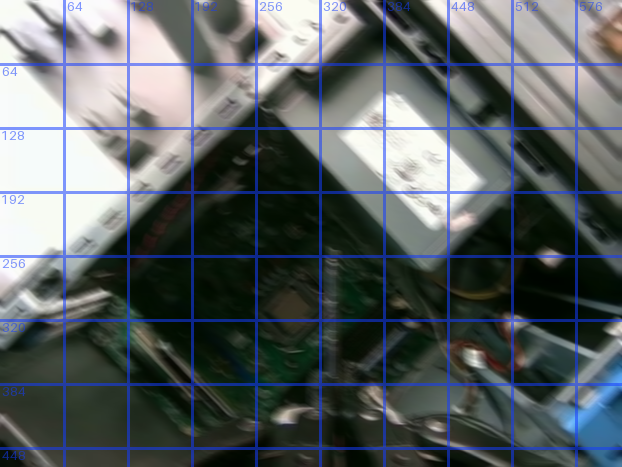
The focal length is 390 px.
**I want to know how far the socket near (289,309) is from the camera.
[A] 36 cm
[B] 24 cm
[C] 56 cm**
[A] 36 cm

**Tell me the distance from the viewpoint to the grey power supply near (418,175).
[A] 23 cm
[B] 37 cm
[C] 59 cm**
[A] 23 cm

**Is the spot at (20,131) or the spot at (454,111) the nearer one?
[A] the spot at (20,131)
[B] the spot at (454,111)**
[B] the spot at (454,111)

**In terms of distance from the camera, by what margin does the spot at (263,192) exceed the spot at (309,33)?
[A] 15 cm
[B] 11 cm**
[A] 15 cm

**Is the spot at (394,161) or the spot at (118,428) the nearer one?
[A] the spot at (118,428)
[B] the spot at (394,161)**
[B] the spot at (394,161)

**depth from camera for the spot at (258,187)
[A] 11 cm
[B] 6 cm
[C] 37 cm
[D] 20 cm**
[C] 37 cm

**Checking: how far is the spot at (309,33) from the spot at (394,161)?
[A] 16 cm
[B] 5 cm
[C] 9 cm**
[C] 9 cm

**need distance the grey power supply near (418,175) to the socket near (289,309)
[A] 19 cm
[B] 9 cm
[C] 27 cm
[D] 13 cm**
[A] 19 cm

